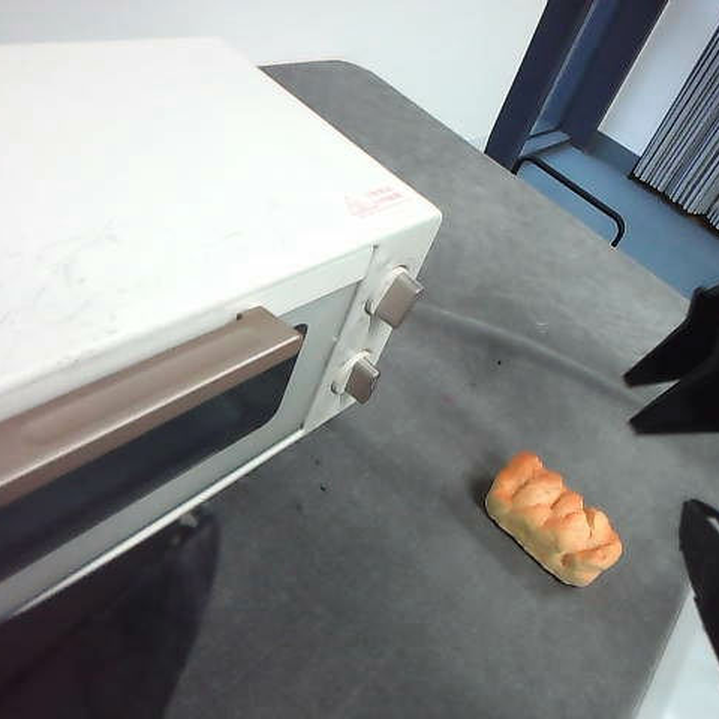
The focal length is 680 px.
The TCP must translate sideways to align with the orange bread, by 7.3 cm right.
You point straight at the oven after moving 12.9 cm left and 2.2 cm up.
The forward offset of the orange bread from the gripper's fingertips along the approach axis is 31.6 cm.
